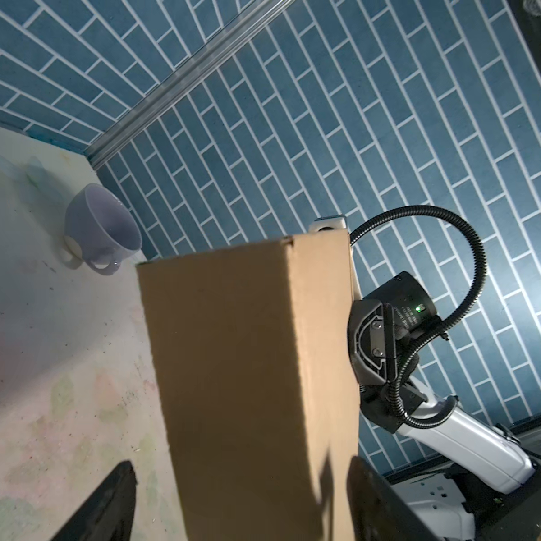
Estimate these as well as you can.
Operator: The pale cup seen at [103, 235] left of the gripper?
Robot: yes
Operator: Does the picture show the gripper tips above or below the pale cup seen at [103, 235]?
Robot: below
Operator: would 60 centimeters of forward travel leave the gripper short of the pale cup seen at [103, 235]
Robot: no
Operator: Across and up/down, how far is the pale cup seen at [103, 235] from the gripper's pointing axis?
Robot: left by 19.3 centimeters, down by 3.7 centimeters
